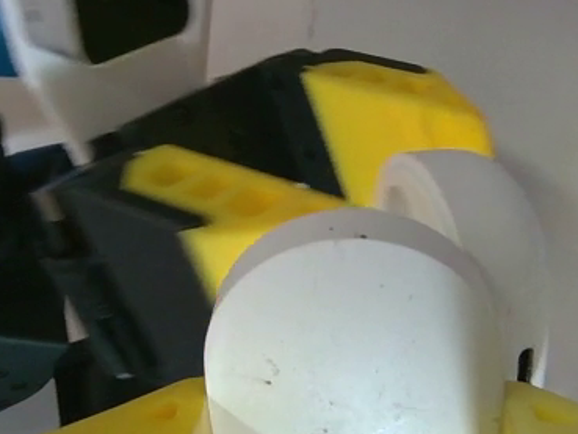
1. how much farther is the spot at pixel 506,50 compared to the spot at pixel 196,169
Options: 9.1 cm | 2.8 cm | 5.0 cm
9.1 cm
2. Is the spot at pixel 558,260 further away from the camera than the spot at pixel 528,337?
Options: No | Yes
Yes
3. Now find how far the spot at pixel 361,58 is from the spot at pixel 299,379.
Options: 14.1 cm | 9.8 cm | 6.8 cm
14.1 cm
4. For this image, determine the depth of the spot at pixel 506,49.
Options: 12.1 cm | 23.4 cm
23.4 cm
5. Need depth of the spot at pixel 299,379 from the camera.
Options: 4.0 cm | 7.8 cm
7.8 cm
